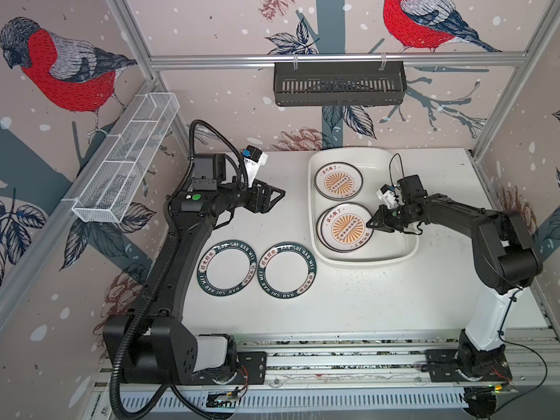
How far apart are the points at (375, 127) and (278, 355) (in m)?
0.860
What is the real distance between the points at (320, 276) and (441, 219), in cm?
41.0
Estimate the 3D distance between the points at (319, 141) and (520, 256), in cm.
84.9
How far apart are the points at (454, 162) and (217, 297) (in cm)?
100.3
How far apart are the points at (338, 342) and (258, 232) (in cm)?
42.5
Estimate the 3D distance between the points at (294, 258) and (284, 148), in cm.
50.3
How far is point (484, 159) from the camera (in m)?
1.253
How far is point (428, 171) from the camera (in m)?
1.179
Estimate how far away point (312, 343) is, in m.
0.807
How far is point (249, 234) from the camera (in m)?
0.997
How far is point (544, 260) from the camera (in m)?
0.906
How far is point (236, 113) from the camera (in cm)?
113.5
